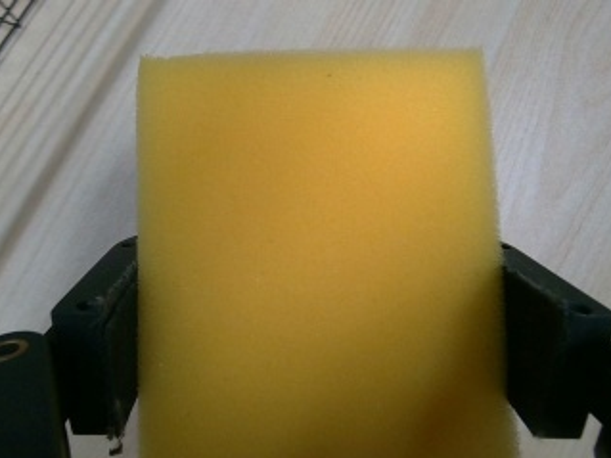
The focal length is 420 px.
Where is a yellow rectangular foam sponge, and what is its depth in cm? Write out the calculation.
Location: (320, 336)
Opposite edges: (138, 255), (498, 255)
Size in pixels = 498 − 138 = 360 px
Actual size ≈ 6.8 cm
Depth = focal length × actual size ÷ size in pixels = 420 × 6.8 ÷ 360 = 7.9 cm
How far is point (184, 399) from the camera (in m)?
0.07
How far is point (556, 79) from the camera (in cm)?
14.6
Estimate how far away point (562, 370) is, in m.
0.07
